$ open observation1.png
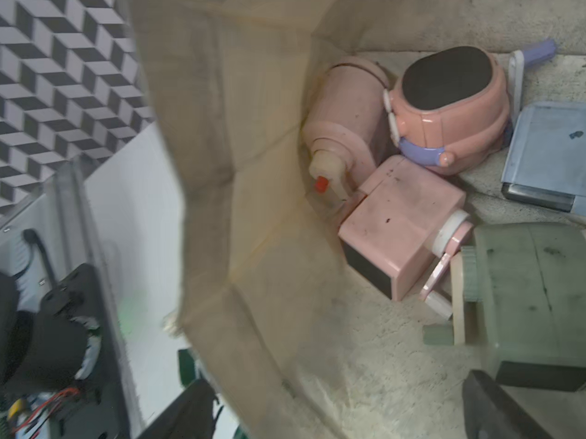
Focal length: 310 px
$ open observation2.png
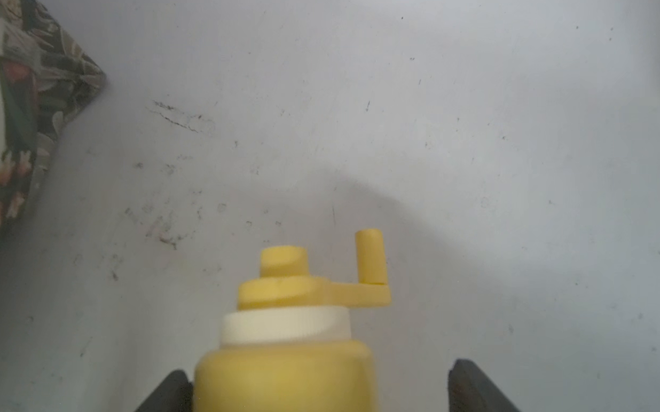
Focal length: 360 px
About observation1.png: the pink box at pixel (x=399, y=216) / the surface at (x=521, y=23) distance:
153 mm
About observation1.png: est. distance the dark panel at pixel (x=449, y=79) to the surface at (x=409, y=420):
189 mm
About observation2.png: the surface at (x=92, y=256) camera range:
159 mm
